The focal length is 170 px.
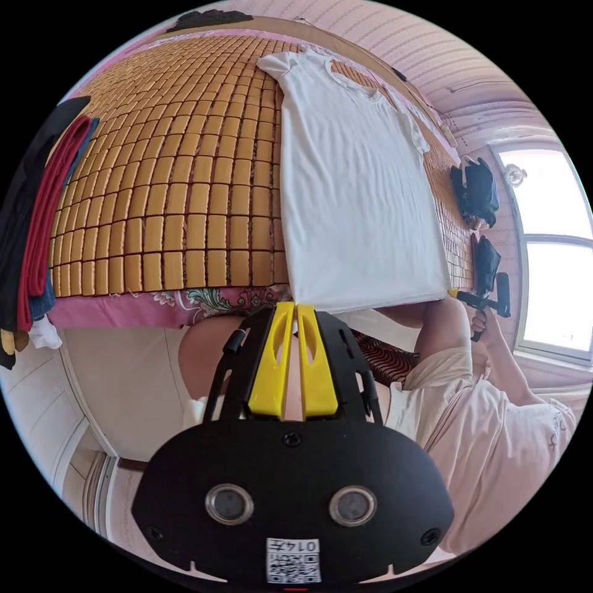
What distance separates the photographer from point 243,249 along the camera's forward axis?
18.7 centimetres
